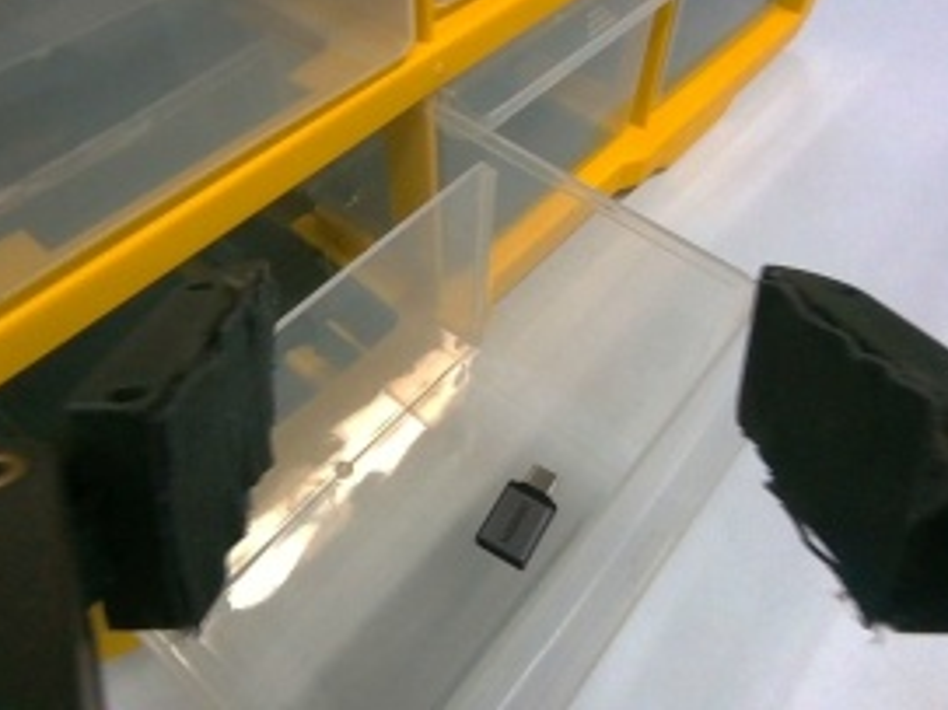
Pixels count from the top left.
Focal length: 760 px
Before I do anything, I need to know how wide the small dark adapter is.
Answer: approx. 1.4 centimeters
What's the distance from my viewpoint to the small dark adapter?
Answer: approx. 19.1 centimeters
